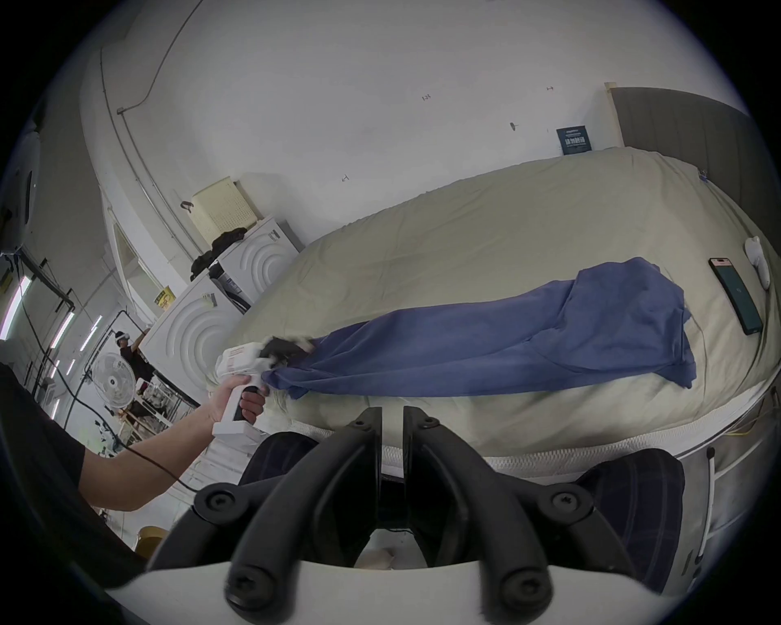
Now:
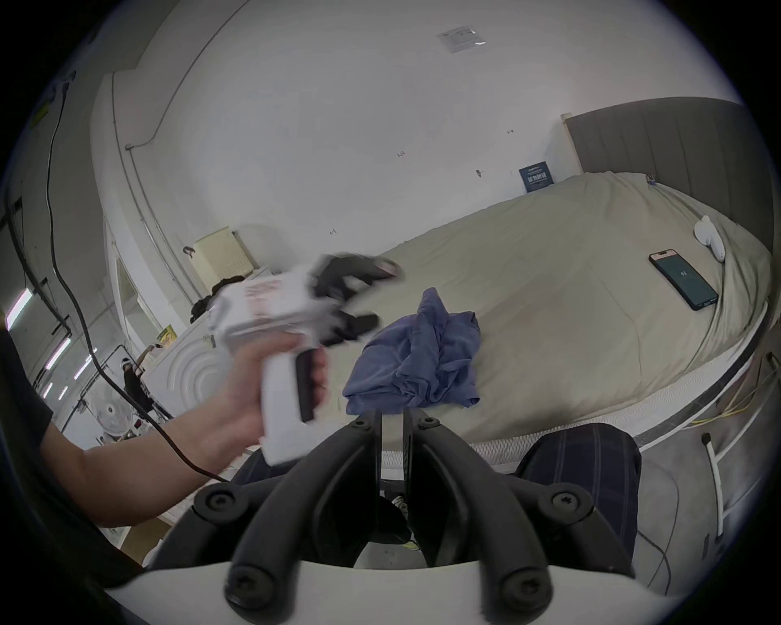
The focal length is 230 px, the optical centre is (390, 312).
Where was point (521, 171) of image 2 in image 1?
[559, 131]
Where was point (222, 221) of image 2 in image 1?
[222, 171]
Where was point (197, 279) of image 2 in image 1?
[197, 234]
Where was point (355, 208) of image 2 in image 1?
[371, 154]
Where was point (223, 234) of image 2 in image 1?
[224, 185]
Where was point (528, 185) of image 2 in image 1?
[565, 147]
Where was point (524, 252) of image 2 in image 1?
[579, 222]
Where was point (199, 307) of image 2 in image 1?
[199, 263]
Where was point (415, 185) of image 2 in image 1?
[440, 132]
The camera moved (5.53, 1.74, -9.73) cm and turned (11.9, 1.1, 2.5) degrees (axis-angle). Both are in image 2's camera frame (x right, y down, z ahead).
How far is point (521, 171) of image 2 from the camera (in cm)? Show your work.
Match in image 1: (559, 131)
Lens distortion: too large to triangulate
Depth ≈ 97.5 cm
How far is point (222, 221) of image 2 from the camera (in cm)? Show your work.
Match in image 1: (222, 171)
Lens distortion: too large to triangulate
Depth ≈ 161.5 cm
